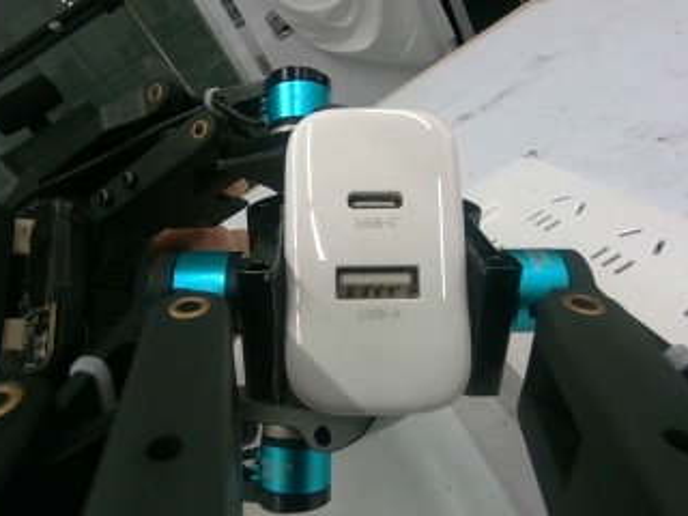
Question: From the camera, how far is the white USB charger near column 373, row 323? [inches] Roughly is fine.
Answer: 3

